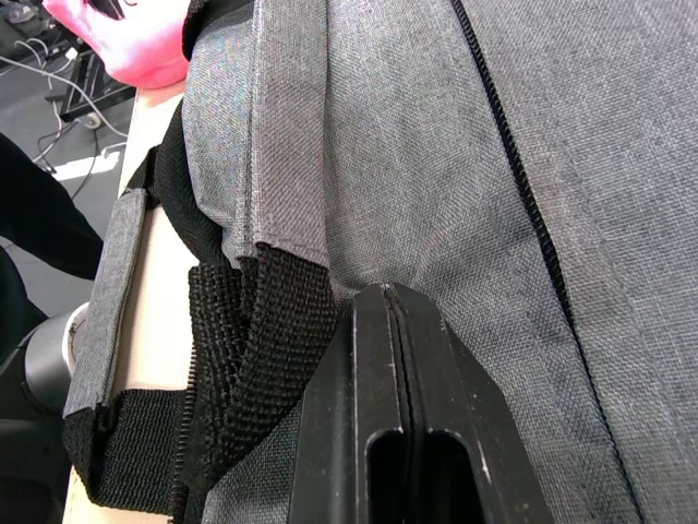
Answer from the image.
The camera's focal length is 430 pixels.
distance from camera to the spot at pixel column 494, row 401: 2.5 inches.
distance from camera to the black strap handle at column 245, row 360: 3.0 inches.
distance from camera to the spot at pixel column 37, row 404: 11.1 inches.
distance from camera to the spot at pixel column 105, row 47: 9.0 inches.
